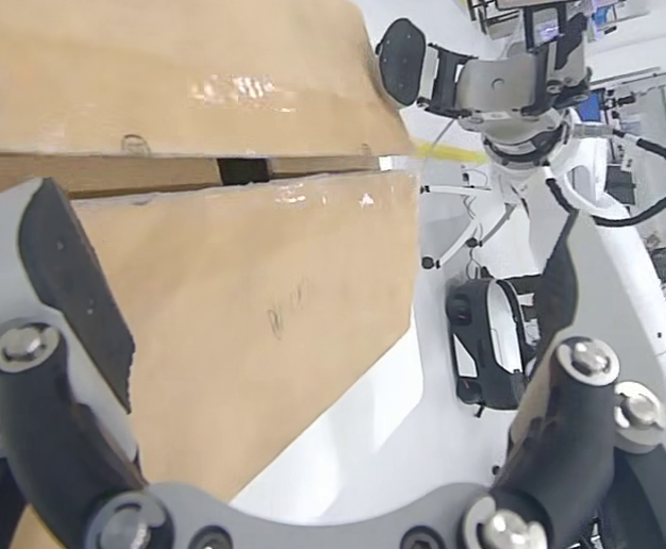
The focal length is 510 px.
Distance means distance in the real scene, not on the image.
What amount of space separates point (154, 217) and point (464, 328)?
2874mm

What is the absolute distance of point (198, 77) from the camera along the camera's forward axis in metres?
0.182

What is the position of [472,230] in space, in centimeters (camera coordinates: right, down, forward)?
(91.2, -29.1, 333.5)

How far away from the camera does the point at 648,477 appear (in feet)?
0.263

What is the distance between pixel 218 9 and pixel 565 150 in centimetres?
30.1

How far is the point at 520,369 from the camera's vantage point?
3.018 m

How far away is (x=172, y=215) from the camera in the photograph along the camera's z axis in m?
0.160

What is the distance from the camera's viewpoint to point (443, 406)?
9.648 feet

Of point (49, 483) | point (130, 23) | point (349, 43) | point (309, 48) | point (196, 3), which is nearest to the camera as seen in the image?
point (49, 483)

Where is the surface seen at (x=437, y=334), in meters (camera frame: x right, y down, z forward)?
(0.580, 0.324, 2.908)

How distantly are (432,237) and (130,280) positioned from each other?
9.235ft

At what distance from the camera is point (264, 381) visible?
23.8cm

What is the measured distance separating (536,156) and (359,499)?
2124 millimetres

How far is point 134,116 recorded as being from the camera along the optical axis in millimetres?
135

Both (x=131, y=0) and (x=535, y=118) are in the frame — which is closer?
(x=131, y=0)

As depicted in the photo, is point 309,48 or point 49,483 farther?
point 309,48

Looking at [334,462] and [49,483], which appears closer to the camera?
[49,483]

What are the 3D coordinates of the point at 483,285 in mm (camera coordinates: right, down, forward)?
(838, 56, 2897)

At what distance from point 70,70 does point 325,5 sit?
227 mm

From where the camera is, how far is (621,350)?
0.088 meters

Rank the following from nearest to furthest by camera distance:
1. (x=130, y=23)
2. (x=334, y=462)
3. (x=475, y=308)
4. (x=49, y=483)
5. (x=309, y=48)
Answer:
(x=49, y=483) < (x=130, y=23) < (x=309, y=48) < (x=334, y=462) < (x=475, y=308)

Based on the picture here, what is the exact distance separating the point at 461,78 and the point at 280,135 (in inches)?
7.28

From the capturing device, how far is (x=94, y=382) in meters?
0.083
